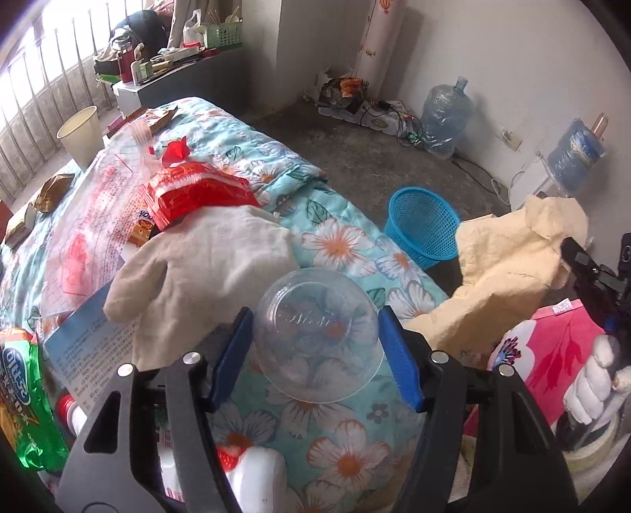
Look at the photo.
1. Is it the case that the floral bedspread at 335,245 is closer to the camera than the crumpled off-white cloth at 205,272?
no
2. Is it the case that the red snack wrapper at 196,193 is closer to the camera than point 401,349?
no
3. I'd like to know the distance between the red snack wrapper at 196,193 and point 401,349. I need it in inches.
approx. 6.9 in
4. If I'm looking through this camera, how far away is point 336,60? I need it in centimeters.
approx. 125.7 cm
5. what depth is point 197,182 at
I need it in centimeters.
approx. 17.0 cm
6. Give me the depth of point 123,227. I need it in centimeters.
approx. 13.9 cm
